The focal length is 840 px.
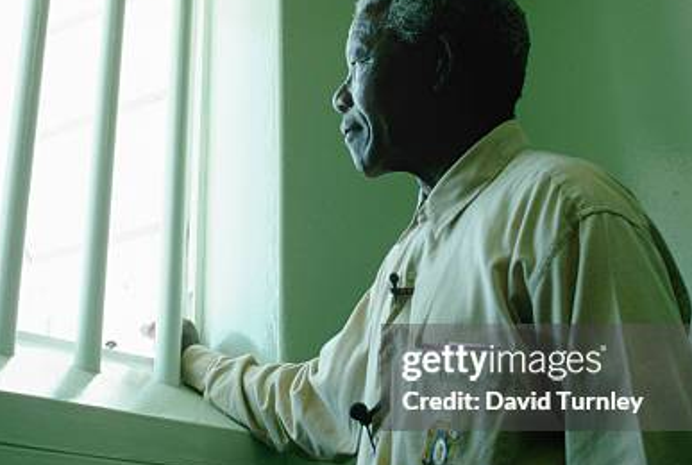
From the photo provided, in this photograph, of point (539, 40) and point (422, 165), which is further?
point (539, 40)

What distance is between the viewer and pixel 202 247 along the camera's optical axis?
1.62m

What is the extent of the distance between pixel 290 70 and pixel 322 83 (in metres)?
0.08

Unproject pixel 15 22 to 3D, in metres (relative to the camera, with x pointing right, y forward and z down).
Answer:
(-0.62, 1.56, -0.40)

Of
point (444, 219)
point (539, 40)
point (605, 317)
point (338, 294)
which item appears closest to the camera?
point (605, 317)

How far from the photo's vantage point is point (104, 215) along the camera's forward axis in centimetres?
130

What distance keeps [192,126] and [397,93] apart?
0.65m

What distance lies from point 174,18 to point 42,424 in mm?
806

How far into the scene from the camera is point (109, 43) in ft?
4.57

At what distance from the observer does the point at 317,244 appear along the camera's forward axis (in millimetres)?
1541

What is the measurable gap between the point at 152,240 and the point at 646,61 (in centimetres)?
104

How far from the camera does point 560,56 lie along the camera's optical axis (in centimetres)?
193

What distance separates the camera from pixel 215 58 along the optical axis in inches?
69.6

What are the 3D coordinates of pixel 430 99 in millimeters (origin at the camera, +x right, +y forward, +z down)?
(114, 1179, -183)

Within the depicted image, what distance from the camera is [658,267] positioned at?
0.87 m

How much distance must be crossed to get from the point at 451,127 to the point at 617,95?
74 cm

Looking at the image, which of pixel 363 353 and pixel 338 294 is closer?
pixel 363 353

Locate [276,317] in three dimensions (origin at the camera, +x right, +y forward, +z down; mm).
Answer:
(-119, 1430, 145)

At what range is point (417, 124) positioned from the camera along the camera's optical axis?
1.18 meters

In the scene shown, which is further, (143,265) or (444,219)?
(143,265)

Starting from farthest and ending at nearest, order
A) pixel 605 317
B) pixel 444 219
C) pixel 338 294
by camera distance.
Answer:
pixel 338 294 → pixel 444 219 → pixel 605 317

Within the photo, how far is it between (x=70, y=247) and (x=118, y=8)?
44 cm

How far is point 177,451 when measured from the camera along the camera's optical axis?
1.18m
